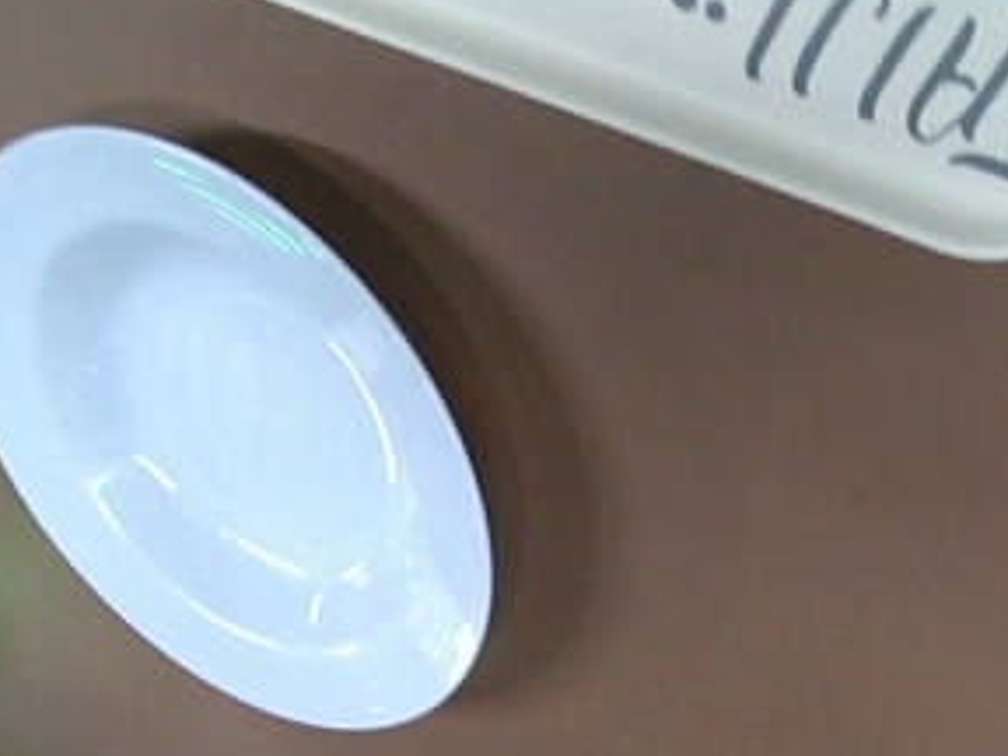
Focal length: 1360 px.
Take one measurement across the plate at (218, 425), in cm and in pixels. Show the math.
Actual span ~ 21.5 cm
Edge pixels: (5, 152), (435, 705)
Apparent span = sqrt((435 - 5)**2 + (705 - 152)**2) = 701 px
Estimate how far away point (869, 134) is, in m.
0.312
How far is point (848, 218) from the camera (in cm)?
32.9
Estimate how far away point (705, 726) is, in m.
0.454
